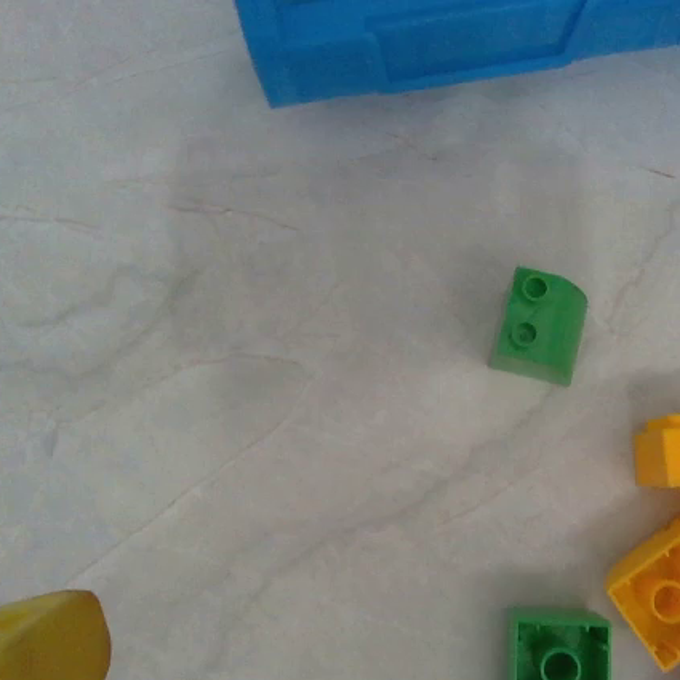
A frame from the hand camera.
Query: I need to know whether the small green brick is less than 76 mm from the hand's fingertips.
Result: No
